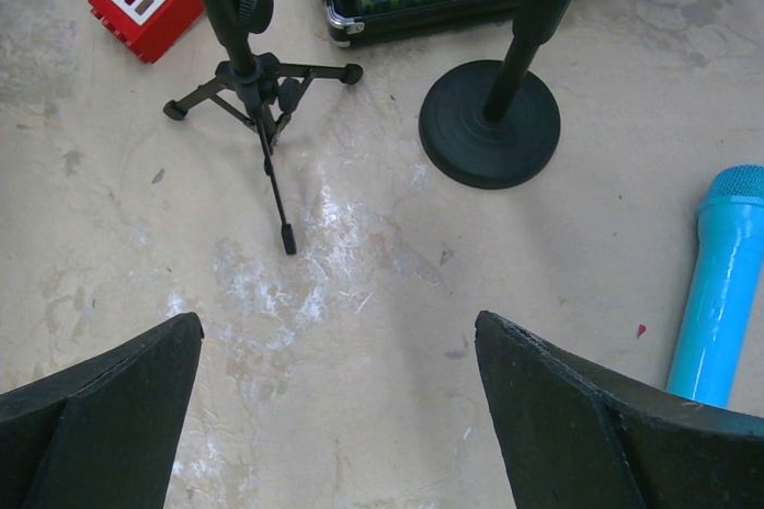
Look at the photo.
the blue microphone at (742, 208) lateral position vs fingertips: 27.0 cm right
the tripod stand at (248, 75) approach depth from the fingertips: 20.4 cm
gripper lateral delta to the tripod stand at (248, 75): 5.4 cm left
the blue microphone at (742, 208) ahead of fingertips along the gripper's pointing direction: 15.8 cm
